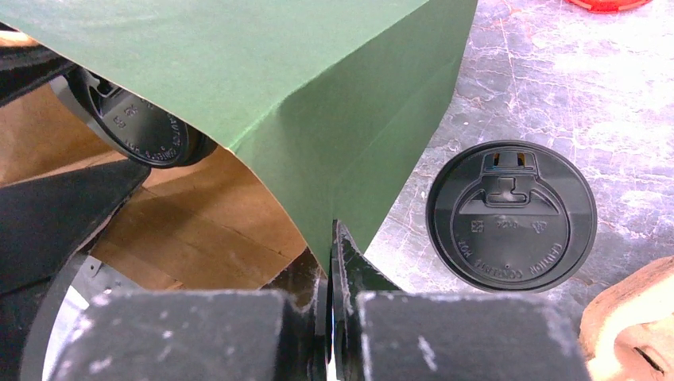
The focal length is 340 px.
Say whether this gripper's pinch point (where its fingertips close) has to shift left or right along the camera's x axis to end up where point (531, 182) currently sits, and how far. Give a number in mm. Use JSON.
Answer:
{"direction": "right", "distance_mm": 107}

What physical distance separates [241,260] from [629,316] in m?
0.230

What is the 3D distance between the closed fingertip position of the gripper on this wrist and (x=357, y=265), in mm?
54

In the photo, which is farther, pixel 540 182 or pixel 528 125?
pixel 528 125

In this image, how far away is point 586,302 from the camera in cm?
27.1

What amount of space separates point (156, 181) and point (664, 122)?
368 millimetres

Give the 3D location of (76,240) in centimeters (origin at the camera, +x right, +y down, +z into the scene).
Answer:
(-11.9, 2.3, 15.7)

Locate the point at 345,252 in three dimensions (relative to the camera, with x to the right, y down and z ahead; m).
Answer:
(0.003, 0.019, 0.106)

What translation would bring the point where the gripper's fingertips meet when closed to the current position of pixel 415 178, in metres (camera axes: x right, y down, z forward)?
(0.077, -0.029, 0.173)

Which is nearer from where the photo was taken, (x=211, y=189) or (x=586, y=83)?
(x=211, y=189)

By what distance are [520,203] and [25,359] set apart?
0.760 feet

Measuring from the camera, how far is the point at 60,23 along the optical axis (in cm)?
11.5

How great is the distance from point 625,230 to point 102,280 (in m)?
0.558

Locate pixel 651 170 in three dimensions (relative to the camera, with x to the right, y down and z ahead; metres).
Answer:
(0.242, -0.016, 0.261)

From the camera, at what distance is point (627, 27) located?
272 millimetres

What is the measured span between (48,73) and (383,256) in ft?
0.906

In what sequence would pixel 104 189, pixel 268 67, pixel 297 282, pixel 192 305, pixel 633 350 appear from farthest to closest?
pixel 633 350 > pixel 104 189 > pixel 268 67 > pixel 297 282 > pixel 192 305

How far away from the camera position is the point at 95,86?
16.7 cm

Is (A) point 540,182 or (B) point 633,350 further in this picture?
(B) point 633,350

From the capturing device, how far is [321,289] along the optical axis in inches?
3.15

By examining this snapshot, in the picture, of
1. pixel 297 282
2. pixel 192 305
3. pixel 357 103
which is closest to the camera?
pixel 192 305

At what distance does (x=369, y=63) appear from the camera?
0.426ft

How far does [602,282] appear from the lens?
0.878 feet

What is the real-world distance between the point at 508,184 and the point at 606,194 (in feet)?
0.483

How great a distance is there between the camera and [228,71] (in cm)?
10.2

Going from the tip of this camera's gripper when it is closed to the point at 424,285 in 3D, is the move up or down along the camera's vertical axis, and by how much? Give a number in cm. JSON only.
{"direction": "down", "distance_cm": 6.9}

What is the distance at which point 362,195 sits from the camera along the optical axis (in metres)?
0.169
